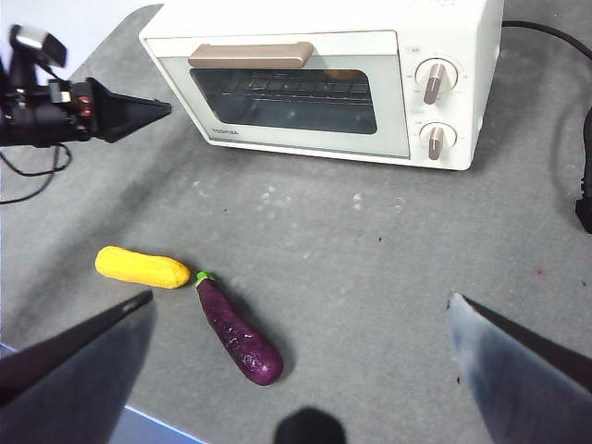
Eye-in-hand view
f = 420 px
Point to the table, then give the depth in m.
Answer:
(370, 251), 0.466 m
